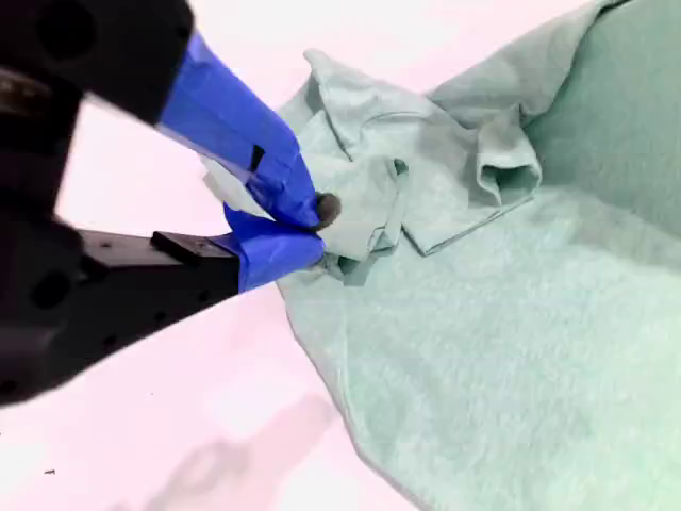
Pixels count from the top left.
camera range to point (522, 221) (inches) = 7.5
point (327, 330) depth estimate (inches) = 6.7
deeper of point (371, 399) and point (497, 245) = point (497, 245)
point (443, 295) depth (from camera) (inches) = 6.9
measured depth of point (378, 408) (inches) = 5.9
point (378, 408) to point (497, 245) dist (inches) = 3.5
